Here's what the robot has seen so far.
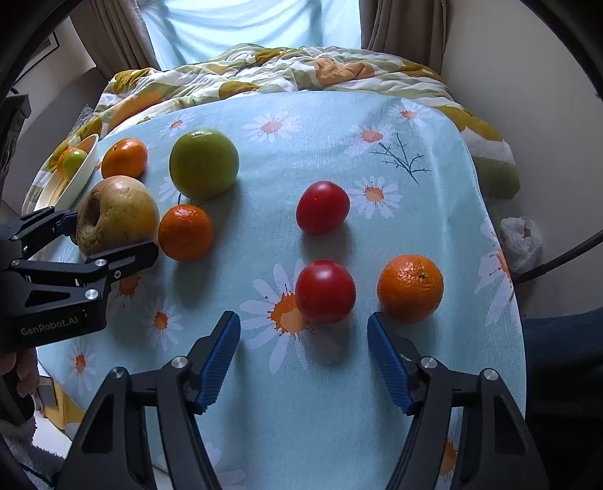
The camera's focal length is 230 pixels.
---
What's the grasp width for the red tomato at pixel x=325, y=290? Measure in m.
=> 0.031 m
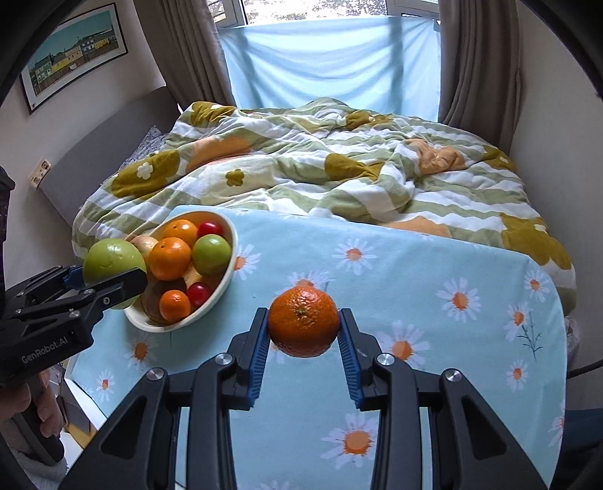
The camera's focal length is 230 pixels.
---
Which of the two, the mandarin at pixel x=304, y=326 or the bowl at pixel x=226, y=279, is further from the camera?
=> The bowl
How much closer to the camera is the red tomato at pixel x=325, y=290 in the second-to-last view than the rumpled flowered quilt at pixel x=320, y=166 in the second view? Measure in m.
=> 0.556 m
